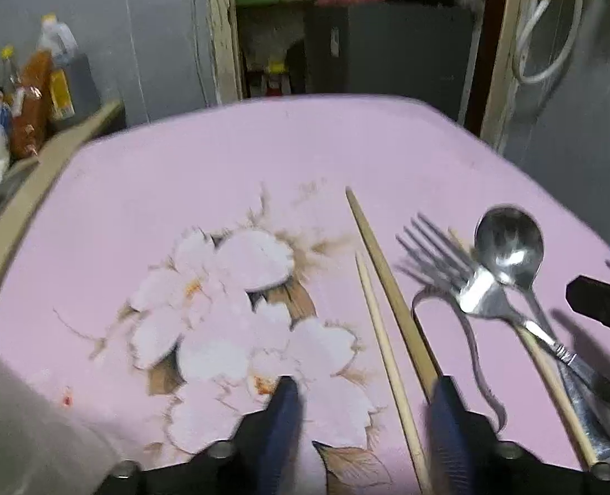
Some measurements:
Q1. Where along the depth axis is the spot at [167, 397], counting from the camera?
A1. Close to 0.133 m.

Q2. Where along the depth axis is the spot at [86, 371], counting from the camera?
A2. Close to 0.146 m.

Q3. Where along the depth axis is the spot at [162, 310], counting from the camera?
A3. Close to 0.171 m.

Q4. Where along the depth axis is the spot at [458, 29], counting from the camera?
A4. Close to 0.958 m.

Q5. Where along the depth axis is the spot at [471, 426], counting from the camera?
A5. Close to 0.079 m.

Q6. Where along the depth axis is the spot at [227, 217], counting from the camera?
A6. Close to 0.225 m.

